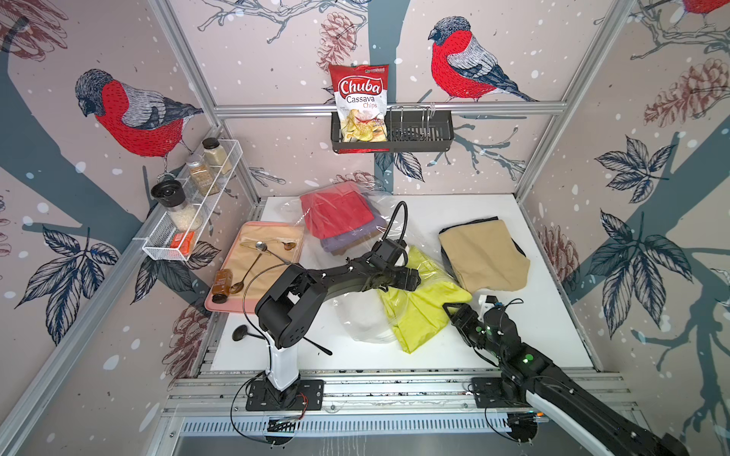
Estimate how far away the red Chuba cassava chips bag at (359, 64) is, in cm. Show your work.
Opposite edges: (329, 64), (389, 65)
Actual size ≈ 18.4 cm
Size in the image = sqrt((389 - 329)^2 + (65 - 64)^2) = 60 px
Focal length ≈ 280 px
Depth = focal length * actual size / size in the image = 280 * 18.4 / 60 = 85.9 cm
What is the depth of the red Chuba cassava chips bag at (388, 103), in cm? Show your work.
Opposite edges: (387, 141), (389, 65)
Actual size ≈ 22.8 cm
Size in the image = sqrt((389 - 387)^2 + (141 - 65)^2) = 76 px
Depth = focal length * actual size / size in the image = 280 * 22.8 / 76 = 84.0 cm
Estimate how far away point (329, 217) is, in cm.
103.9
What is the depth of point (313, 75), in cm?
87.2
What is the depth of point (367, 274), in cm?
65.7
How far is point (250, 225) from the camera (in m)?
1.135
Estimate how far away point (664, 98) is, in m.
0.640
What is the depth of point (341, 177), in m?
1.211
